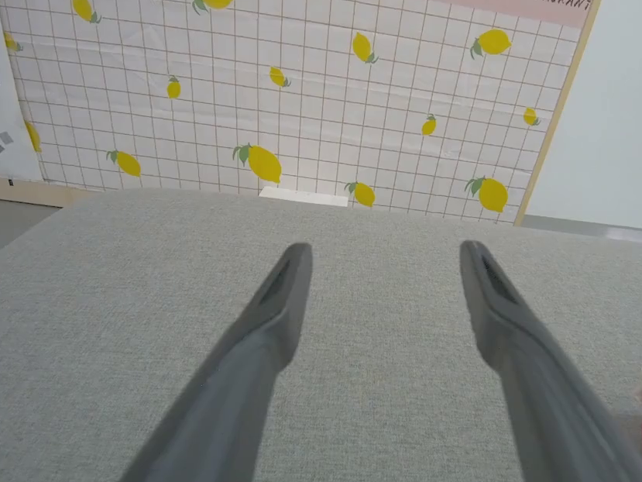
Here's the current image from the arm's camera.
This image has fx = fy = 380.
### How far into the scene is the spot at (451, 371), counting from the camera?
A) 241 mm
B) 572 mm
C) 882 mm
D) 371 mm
A) 241 mm

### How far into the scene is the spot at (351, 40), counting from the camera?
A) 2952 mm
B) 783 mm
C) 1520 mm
B) 783 mm

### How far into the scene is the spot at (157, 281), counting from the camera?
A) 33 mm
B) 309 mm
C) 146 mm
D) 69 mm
B) 309 mm

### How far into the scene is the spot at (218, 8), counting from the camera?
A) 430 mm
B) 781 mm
B) 781 mm

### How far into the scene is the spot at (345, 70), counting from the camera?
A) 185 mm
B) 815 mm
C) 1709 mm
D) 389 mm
B) 815 mm

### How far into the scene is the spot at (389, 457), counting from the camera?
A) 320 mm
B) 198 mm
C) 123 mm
B) 198 mm

